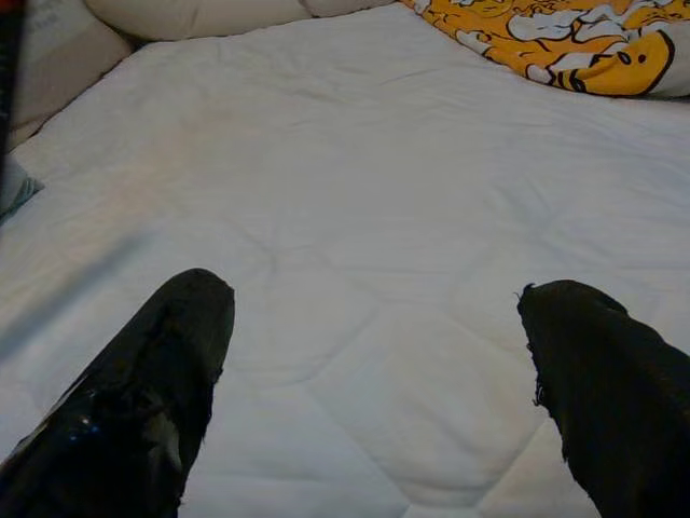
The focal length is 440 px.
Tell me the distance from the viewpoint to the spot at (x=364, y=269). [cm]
35.7 cm
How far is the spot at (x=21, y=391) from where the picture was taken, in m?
0.301 m
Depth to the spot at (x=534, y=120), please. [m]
0.519 m
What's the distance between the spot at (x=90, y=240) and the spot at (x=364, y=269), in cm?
27.1 cm
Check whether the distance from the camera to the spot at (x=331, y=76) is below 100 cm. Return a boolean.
true
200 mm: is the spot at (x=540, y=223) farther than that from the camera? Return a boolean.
true
